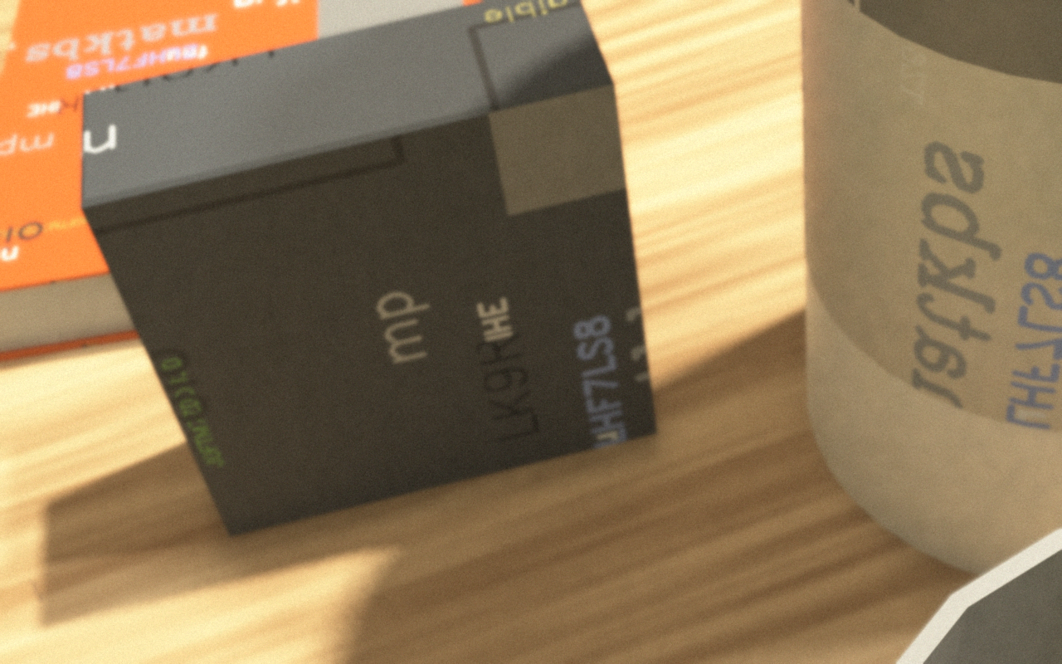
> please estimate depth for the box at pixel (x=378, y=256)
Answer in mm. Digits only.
251
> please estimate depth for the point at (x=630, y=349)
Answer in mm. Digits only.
277
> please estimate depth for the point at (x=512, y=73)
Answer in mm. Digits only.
240
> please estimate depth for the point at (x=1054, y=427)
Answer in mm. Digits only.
232
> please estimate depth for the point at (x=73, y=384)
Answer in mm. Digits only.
326
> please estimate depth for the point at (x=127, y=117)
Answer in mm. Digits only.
246
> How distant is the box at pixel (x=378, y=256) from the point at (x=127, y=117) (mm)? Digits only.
45
